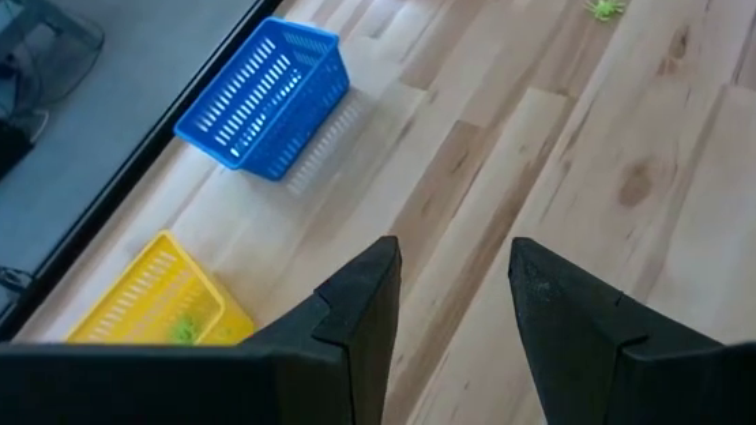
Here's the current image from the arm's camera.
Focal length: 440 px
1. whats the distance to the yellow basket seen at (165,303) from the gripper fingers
approx. 36.6 centimeters
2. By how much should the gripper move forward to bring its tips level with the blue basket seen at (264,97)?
approx. 38.2 centimeters
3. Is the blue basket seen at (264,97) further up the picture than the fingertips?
yes
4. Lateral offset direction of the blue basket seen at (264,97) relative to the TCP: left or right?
left
